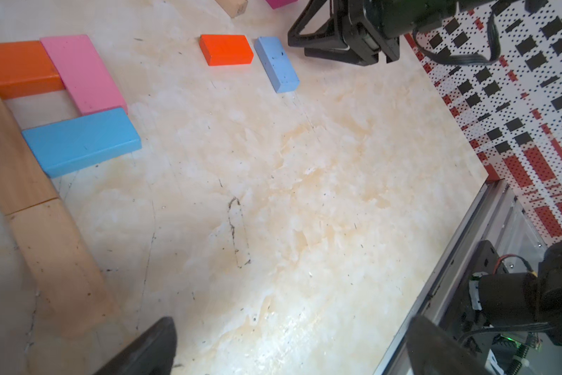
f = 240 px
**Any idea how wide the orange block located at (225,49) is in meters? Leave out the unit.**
0.029

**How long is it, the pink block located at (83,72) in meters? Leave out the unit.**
0.061

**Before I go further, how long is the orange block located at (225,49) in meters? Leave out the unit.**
0.052

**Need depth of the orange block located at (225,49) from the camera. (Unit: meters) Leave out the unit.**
0.245

